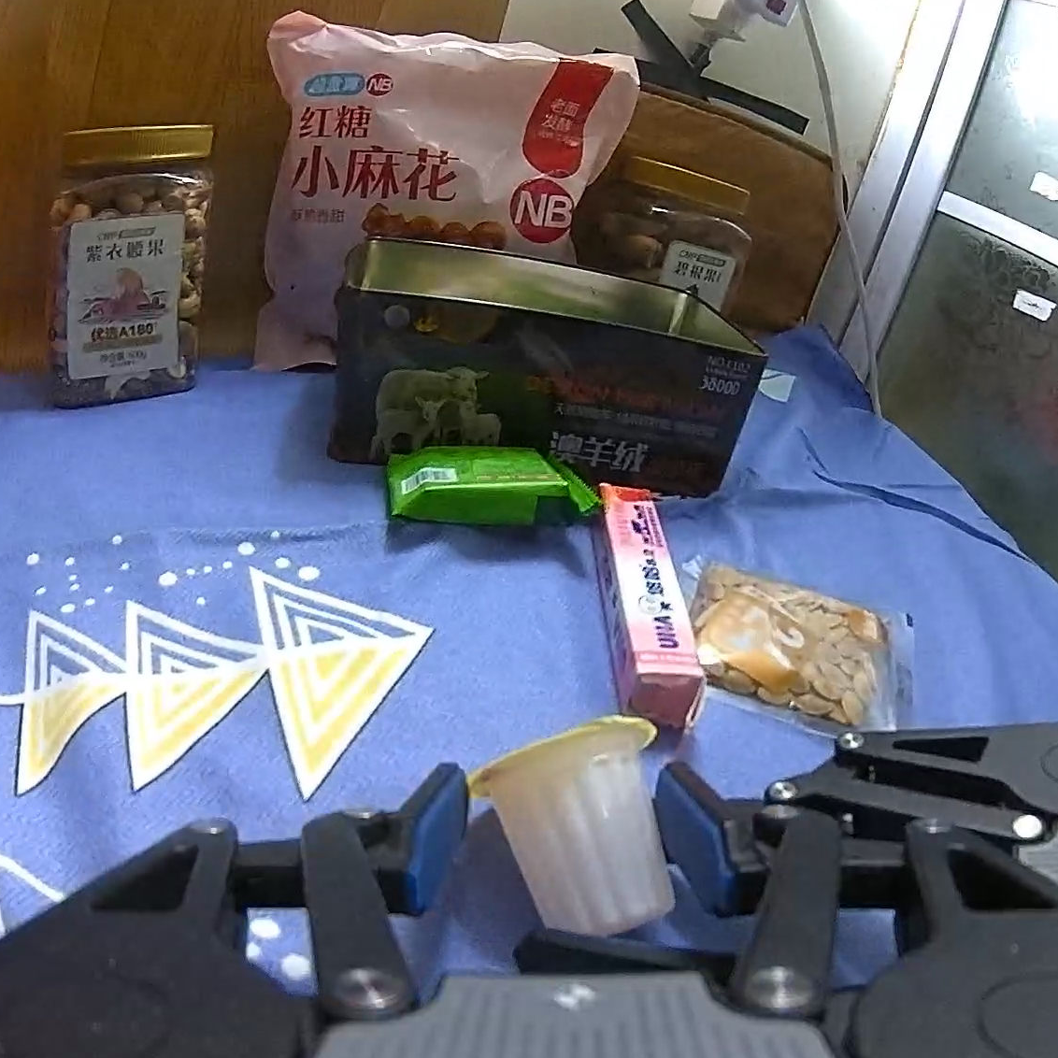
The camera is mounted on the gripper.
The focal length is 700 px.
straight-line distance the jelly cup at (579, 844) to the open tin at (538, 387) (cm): 22.4
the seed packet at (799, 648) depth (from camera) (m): 0.256
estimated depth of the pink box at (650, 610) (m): 0.230
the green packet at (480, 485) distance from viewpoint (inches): 10.3
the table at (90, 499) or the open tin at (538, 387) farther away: open tin
